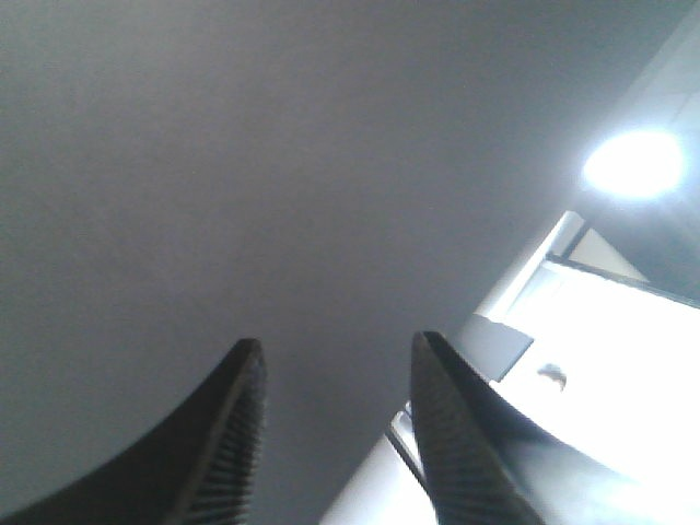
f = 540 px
Is the flat dark grey panel located at (x=275, y=165) further away from the camera than the surface at (x=222, y=383)? True or false?
True.

Measure the surface at (x=113, y=317) to the flat dark grey panel located at (x=275, y=165), straight line. No need to be exact. Tell me briefly.
Straight line: 13 cm.

Tell me: the surface at (x=113, y=317) or the surface at (x=163, y=459), which is nearer the camera? Answer in a sentence.
Pretty sure it's the surface at (x=163, y=459).

